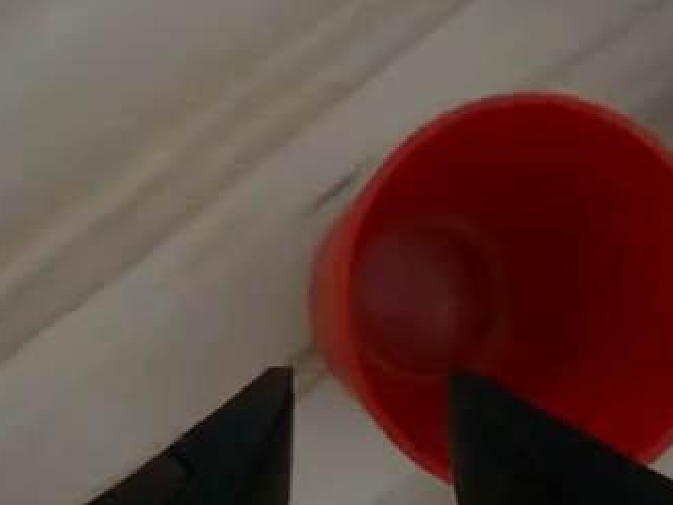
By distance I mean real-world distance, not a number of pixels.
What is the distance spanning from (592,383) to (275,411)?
0.117m

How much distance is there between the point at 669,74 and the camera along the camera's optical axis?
24.3 cm

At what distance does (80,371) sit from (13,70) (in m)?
0.099

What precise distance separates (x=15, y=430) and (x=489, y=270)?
16.2 cm

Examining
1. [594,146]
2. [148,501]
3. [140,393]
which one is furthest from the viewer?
[140,393]

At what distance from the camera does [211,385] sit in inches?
8.41

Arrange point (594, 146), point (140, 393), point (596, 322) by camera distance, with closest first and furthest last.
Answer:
point (594, 146), point (596, 322), point (140, 393)

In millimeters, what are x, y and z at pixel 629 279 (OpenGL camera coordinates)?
(73, -7, -167)

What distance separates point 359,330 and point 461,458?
12.2 cm

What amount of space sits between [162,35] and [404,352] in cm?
13.1

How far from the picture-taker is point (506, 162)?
0.171 metres

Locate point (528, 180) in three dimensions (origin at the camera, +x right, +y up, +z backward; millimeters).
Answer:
(51, 19, -178)

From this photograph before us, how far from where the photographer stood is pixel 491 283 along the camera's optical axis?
0.223m

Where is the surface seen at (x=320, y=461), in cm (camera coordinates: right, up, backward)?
(-0.6, -6.9, -21.6)

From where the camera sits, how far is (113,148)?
21.6 centimetres

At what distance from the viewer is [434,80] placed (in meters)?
0.232

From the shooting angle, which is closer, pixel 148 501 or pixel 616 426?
pixel 148 501

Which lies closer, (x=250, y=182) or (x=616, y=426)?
(x=616, y=426)

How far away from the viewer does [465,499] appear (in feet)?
0.312

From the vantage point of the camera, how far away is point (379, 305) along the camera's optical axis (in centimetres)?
22.0

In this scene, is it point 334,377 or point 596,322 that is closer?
point 596,322

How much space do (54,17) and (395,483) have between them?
190mm

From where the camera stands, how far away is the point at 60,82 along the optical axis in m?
0.215
